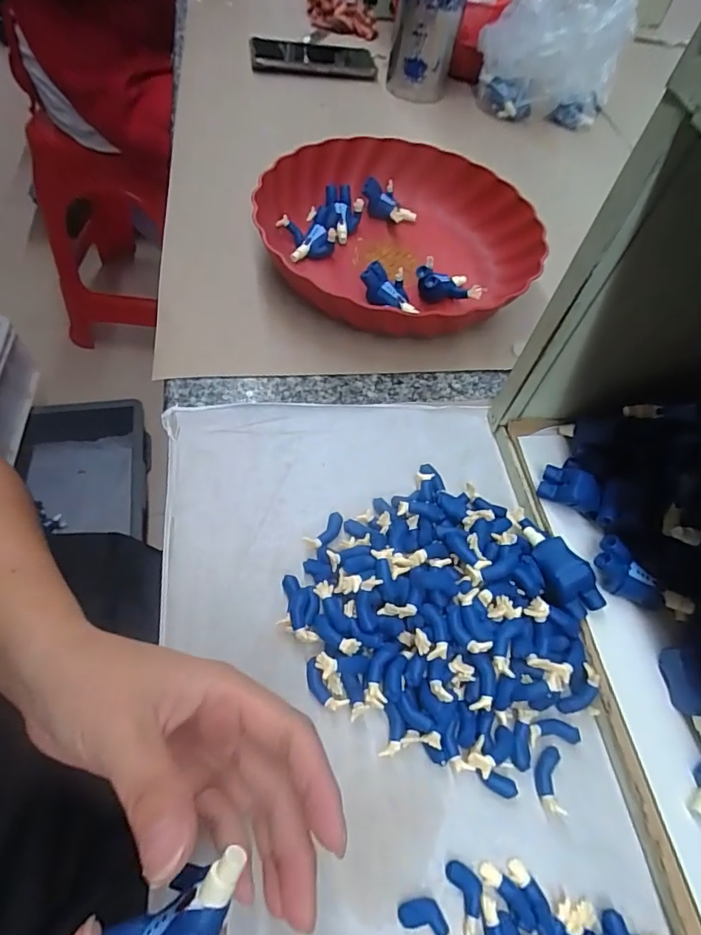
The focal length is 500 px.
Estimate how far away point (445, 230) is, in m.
0.412
